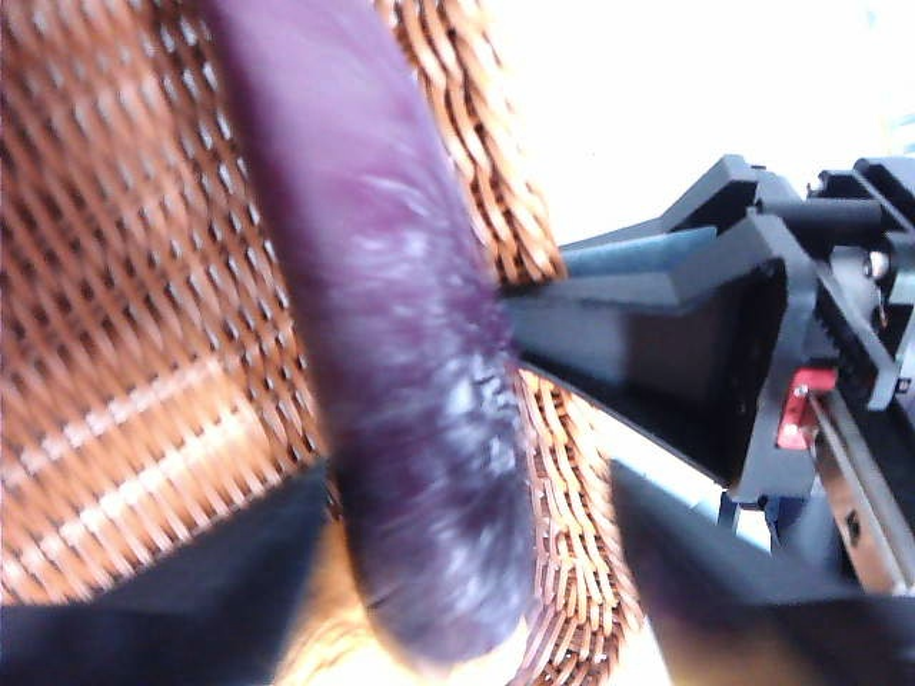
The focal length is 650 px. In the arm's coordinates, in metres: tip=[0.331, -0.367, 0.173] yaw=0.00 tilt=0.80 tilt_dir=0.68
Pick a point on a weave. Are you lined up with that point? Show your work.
Weave: at (275, 375)
Going straight down, the gripper lands at: (468, 475)
Gap right in the image ≈ -0.008 m
Gap up in the image ≈ 0.025 m
Image right, in the arm's axes = (cos(yaw), sin(yaw)) = (cos(0.00), sin(0.00)) = (1.000, 0.000)
Image up, in the arm's axes = (-sin(yaw), cos(yaw)) = (0.000, 1.000)
Move = gap right * image right + gap up * image up = -0.008 * (1.000, 0.000) + 0.025 * (0.000, 1.000) = (-0.008, 0.025) m
Goal = tip + move = (0.331, -0.367) + (-0.008, 0.025) = (0.323, -0.342) m
Distance to move = sqrt((-0.008)^2 + 0.025^2) = 0.026 m
Lined up (within 0.02 m)? 0.026 >= 0.02, so no
